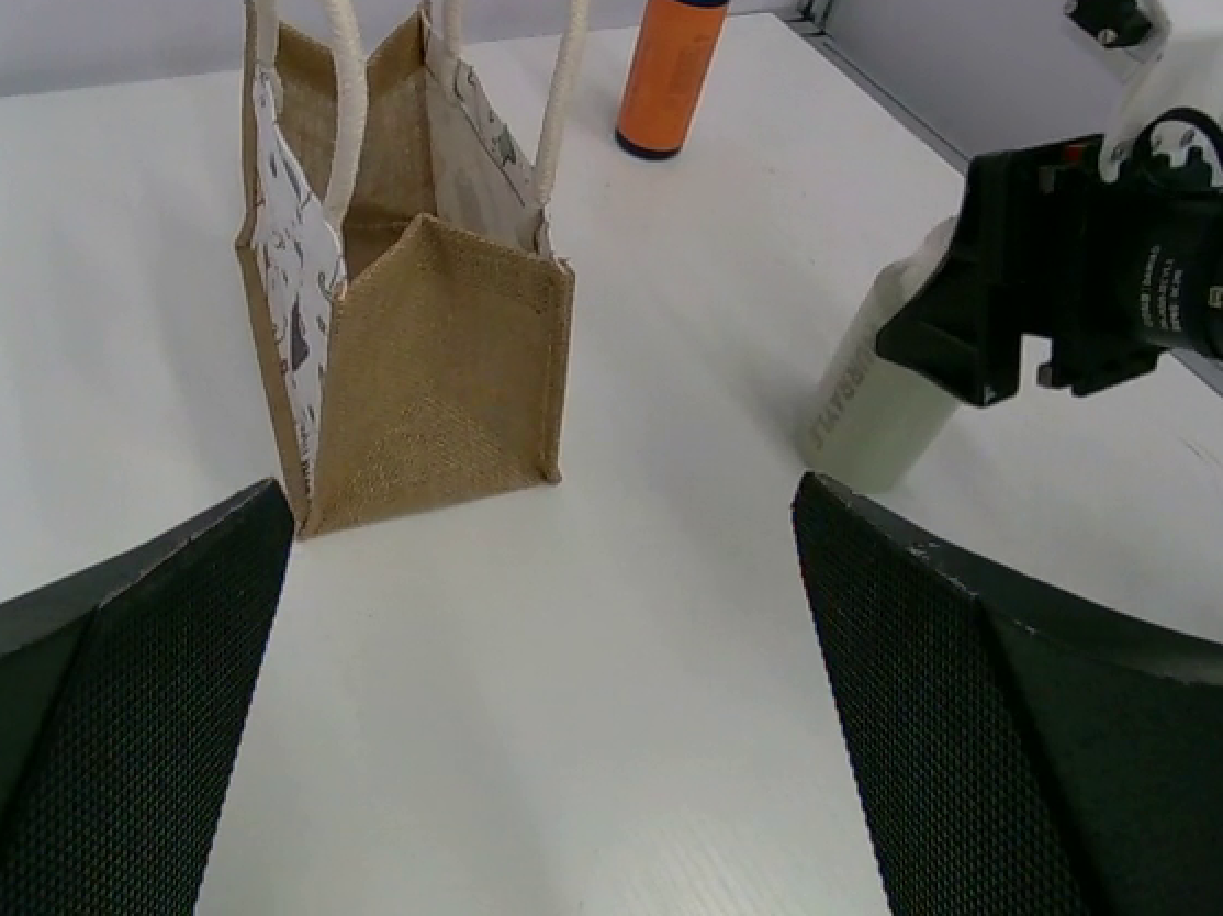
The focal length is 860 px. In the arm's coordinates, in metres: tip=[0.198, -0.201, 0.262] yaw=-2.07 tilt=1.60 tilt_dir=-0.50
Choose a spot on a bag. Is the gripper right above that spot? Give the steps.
Bag: at (442, 389)
Where the gripper would land: (449, 854)
Error right in the image ≈ -0.021 m
Error up in the image ≈ 0.193 m
Image right, in the arm's axes = (cos(yaw), sin(yaw)) = (cos(-2.07), sin(-2.07)) = (-0.479, -0.878)
Image up, in the arm's axes = (-sin(yaw), cos(yaw)) = (0.878, -0.479)
Move = error right * image right + error up * image up = -0.021 * (-0.479, -0.878) + 0.193 * (0.878, -0.479) = (0.180, -0.074) m
Target = tip + move = (0.198, -0.201) + (0.180, -0.074) = (0.378, -0.275) m
Distance to move = sqrt(0.180^2 + (-0.074)^2) = 0.195 m
Lined up (within 0.02 m)? 0.195 >= 0.02, so no
